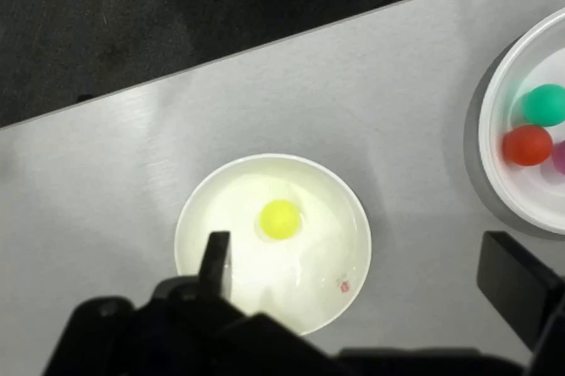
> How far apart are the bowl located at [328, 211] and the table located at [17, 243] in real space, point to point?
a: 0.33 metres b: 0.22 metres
a: 0.33 metres
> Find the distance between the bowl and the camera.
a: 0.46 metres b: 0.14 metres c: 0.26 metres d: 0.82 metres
a: 0.46 metres
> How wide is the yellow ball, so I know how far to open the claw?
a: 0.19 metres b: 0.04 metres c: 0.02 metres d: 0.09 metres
b: 0.04 metres
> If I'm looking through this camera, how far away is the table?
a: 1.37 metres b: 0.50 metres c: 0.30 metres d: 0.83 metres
b: 0.50 metres
